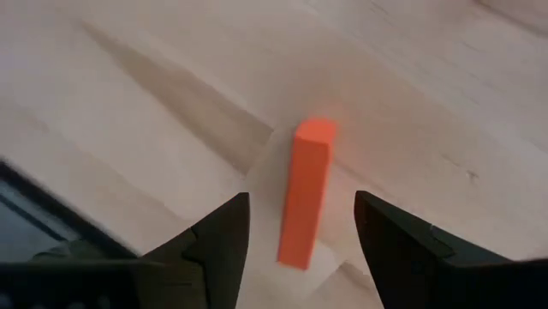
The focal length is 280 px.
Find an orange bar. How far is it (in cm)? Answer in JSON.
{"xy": [314, 136], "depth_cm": 10.7}
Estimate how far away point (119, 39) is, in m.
0.141
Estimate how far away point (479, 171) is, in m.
0.118
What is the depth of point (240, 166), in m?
0.148
